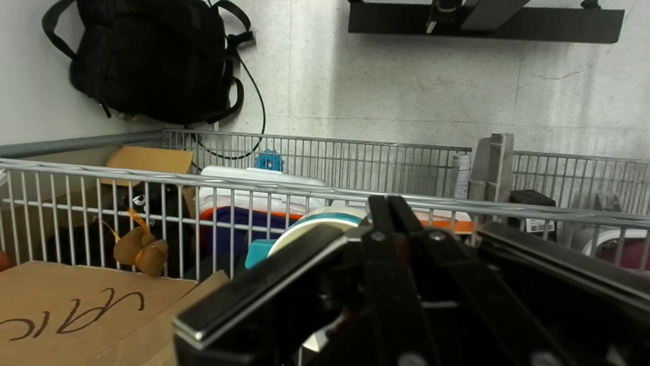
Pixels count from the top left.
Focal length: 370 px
The vector from the surface at column 420, row 229 to the surface at column 488, row 38 has a length of 100.8 centimetres.
The surface at column 420, row 229 is at a depth of 13.5 centimetres.
The surface at column 488, row 38 appears at a camera distance of 97.5 centimetres.
Measured from the camera, the surface at column 572, row 27 is 85.3 centimetres away.
The camera is separated from the surface at column 57, row 99 by 79.1 centimetres.
The distance from the camera to the surface at column 489, row 54 is 98.1 centimetres.
Measured from the camera, the surface at column 591, row 181 is 88.5 centimetres away.
distance from the surface at column 572, row 27 to the surface at column 57, row 99 is roughly 114.9 centimetres
